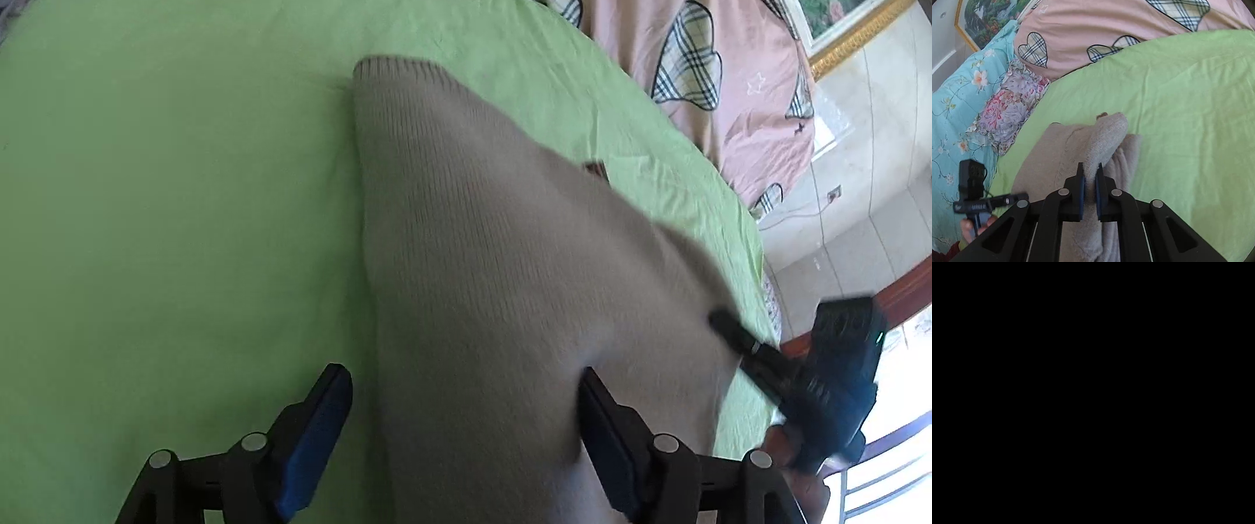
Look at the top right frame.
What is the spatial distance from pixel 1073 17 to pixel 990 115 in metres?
0.513

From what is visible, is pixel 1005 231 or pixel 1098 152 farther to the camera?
pixel 1098 152

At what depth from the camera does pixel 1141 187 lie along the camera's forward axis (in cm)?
17.0

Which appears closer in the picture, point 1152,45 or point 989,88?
point 1152,45

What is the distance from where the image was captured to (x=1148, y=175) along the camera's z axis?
6.91 inches

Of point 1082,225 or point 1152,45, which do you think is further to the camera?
point 1152,45

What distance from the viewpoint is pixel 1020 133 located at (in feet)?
1.752

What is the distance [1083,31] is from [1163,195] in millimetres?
487

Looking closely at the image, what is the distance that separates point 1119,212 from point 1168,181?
0.123m

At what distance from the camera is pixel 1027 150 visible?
0.408 meters

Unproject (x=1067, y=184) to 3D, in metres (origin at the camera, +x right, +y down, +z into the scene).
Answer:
(-0.020, 0.042, 0.099)

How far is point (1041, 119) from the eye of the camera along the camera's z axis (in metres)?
0.468

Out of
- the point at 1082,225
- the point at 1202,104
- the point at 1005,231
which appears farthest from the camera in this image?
the point at 1202,104

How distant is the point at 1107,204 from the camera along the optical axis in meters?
0.076

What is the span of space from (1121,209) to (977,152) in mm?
643

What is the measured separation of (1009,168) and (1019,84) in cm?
39.3

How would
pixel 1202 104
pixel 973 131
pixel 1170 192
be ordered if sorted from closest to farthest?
pixel 1170 192 → pixel 1202 104 → pixel 973 131

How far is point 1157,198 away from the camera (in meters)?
0.149

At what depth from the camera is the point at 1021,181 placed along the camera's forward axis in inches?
8.38

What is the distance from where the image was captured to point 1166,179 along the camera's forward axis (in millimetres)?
158

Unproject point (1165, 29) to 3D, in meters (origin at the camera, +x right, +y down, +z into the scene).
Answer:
(0.219, -0.305, 0.274)

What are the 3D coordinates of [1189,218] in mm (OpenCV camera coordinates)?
(120, 106, 108)

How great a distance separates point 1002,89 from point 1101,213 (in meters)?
0.647
